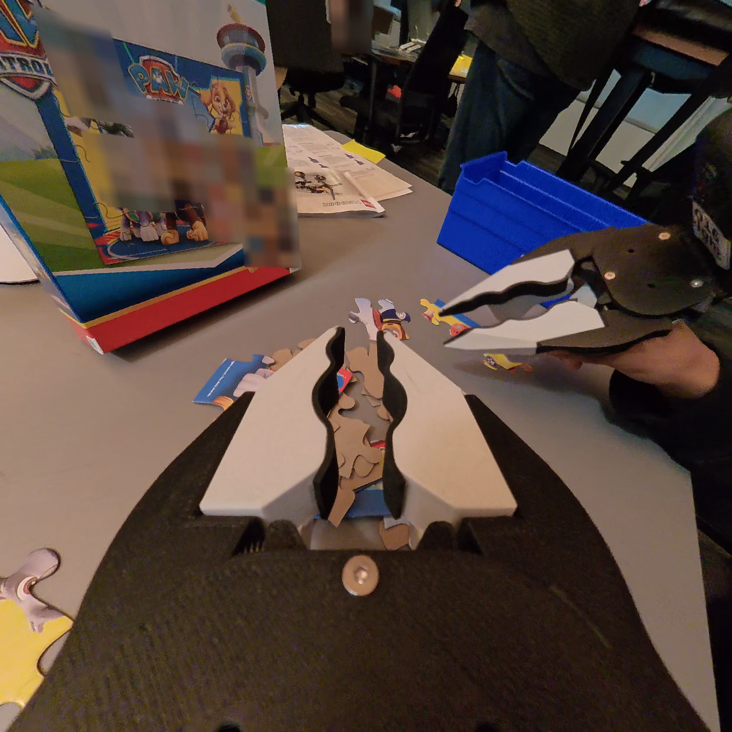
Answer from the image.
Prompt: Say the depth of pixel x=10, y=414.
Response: Roughly 17 centimeters.

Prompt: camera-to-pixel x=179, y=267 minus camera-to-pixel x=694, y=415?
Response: Roughly -4 centimeters.

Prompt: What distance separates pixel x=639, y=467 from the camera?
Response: Roughly 28 centimeters.

